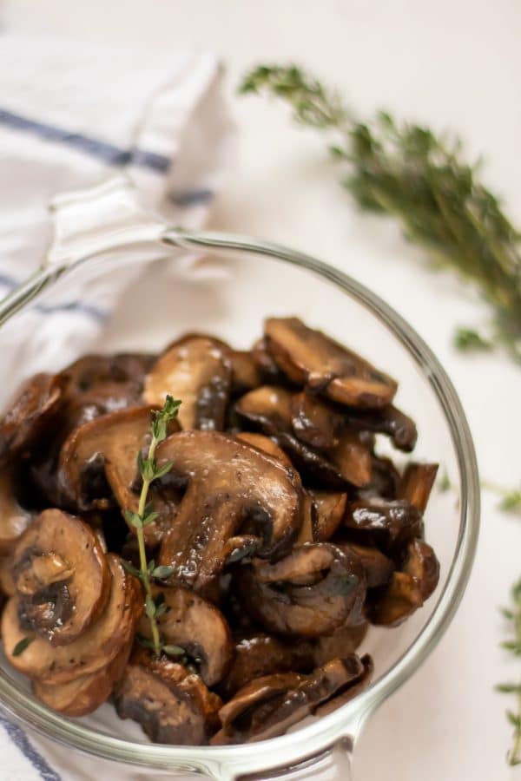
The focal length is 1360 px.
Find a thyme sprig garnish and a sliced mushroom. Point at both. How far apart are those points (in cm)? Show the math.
Thyme sprig garnish: at (148, 518), depth ≈ 31.6 cm
Sliced mushroom: at (226, 504), depth ≈ 32.4 cm
Difference across the image ≈ 1.8 cm
Depth difference = 32.4 − 31.6 = 0.8 cm
Distance = √(difference across the image² + depth difference²) = √(1.8² + 0.8²) = 2.0 cm
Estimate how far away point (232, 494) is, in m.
0.324
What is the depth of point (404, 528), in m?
0.332
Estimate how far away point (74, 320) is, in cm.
42.3
